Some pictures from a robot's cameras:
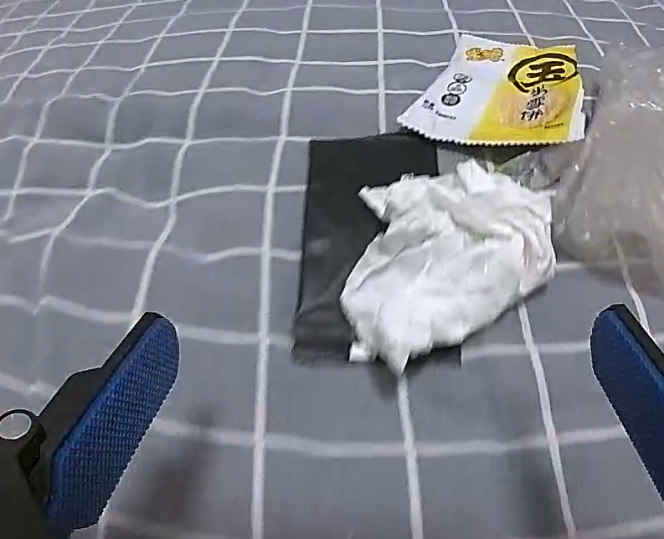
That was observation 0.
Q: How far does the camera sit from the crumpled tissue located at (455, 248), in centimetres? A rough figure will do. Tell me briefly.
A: Looks like 18 cm.
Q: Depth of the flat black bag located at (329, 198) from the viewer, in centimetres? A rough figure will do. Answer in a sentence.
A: The flat black bag located at (329, 198) sits about 21 cm away.
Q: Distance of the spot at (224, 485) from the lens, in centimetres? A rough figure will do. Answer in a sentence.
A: Its depth is about 15 cm.
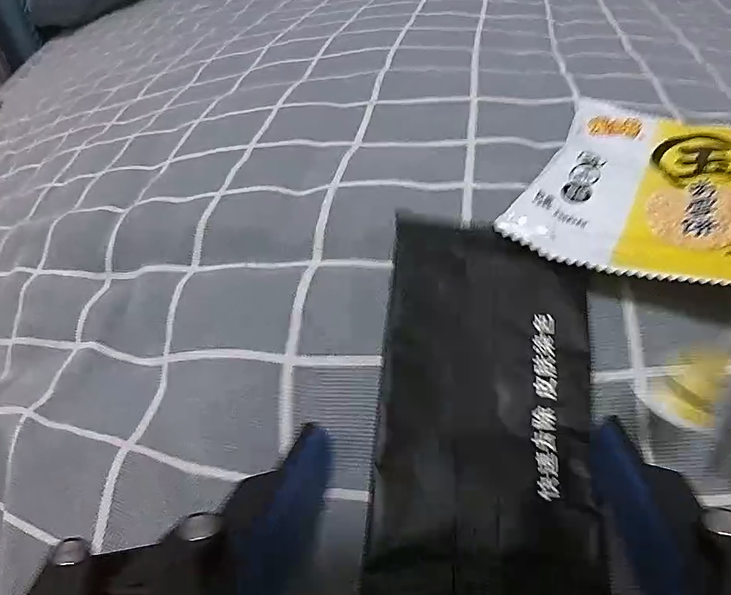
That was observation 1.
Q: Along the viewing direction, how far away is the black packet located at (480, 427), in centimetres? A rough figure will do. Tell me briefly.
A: Estimated at 11 cm.
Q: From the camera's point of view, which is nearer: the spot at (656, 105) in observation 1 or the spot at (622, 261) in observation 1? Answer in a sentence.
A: The spot at (622, 261) in observation 1 is closer.
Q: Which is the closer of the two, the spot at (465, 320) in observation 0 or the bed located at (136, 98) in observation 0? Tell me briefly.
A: Should be the spot at (465, 320) in observation 0.
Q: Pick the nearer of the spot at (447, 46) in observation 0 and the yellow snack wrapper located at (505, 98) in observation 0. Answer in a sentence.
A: The yellow snack wrapper located at (505, 98) in observation 0 sits closer.
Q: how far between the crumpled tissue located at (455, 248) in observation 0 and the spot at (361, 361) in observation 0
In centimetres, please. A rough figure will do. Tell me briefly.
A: Close to 5 cm.
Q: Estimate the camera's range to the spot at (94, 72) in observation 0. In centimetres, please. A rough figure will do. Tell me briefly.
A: Depth: 29 cm.
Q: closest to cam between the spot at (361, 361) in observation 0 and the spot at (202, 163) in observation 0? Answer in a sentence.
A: The spot at (361, 361) in observation 0 sits closer.
